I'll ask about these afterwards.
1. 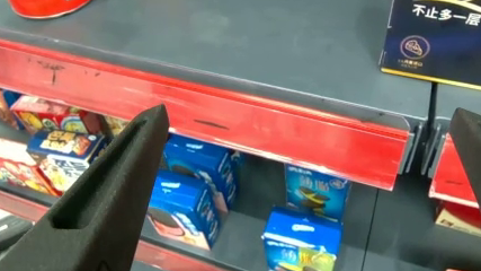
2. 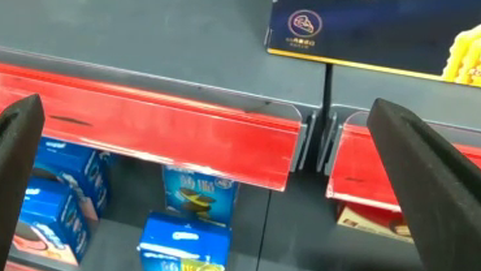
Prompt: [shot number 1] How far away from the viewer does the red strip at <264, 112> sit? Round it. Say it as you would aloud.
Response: twenty-four centimetres

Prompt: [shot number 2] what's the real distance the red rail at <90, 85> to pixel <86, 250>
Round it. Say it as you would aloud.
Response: forty-four centimetres

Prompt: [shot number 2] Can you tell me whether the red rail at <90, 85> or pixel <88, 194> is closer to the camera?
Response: the red rail at <90, 85>

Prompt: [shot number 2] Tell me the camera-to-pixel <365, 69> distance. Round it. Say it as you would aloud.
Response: twenty-four centimetres

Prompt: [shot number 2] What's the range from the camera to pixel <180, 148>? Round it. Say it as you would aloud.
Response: twenty-four centimetres

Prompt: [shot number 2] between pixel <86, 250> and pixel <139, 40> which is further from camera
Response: pixel <86, 250>

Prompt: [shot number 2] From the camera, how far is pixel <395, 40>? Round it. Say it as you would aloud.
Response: twenty-two centimetres

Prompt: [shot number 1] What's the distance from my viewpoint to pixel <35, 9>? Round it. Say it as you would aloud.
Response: thirty-two centimetres

